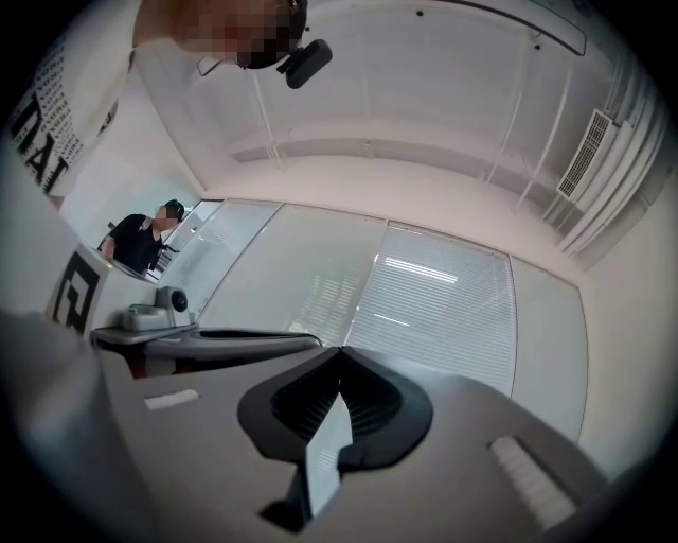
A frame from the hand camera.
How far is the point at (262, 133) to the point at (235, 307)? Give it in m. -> around 2.53 metres
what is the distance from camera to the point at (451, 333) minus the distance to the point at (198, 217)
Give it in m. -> around -1.00 metres
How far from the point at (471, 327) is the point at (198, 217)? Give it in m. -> around 3.27 metres
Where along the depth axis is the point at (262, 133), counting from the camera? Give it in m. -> around 1.85 metres
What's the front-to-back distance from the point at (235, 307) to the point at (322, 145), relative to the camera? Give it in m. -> around 0.95 metres
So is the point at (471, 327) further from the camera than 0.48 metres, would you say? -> yes
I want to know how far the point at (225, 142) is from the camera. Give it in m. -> around 2.10 metres
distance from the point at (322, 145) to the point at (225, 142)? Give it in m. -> around 1.95 metres
